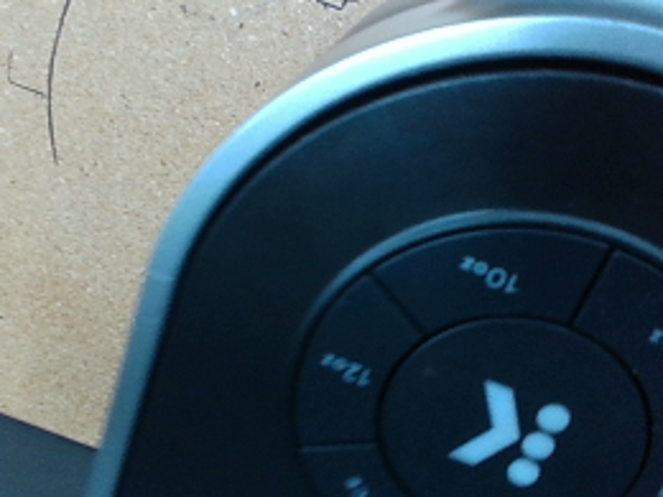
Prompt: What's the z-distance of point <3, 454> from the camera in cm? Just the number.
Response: 51.4

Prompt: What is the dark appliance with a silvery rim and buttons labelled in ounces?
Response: A coffee maker

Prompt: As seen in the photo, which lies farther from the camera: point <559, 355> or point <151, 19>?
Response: point <151, 19>

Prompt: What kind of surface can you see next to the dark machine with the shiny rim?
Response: A tan, wood-like surface is next to the machine.

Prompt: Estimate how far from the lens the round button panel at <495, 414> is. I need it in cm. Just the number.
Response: 11.5

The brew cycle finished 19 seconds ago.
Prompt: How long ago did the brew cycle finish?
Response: 19 seconds ago

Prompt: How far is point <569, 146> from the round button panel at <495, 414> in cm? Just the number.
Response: 4.1

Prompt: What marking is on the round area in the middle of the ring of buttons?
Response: A light angled shape and three dots

